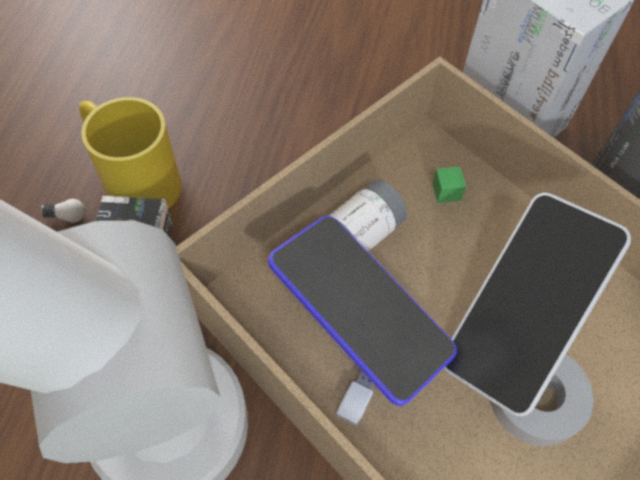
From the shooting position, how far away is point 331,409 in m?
0.489

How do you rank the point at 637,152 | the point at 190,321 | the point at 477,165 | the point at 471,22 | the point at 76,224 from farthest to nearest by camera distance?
the point at 471,22, the point at 477,165, the point at 76,224, the point at 637,152, the point at 190,321

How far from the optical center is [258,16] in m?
0.708

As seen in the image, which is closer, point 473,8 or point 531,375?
point 531,375

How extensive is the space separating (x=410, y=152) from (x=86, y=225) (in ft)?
1.190

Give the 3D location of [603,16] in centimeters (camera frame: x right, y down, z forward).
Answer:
(21.5, -17.0, 49.5)

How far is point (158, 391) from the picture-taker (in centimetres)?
28.7

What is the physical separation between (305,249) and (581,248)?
0.655 feet

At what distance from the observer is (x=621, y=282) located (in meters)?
0.549

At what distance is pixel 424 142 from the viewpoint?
0.621 meters

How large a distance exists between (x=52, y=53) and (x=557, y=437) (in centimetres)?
59.5

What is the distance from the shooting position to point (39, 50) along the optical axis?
67.5cm

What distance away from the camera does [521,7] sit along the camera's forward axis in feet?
1.687

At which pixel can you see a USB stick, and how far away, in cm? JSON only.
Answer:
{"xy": [355, 400], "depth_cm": 48.4}

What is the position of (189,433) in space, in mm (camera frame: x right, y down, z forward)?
(-83, 124, 416)

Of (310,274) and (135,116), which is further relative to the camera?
(135,116)

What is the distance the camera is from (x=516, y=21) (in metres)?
0.526

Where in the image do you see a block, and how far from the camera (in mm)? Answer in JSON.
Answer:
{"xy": [449, 184], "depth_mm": 570}

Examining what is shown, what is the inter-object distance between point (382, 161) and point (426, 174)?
4.3 cm
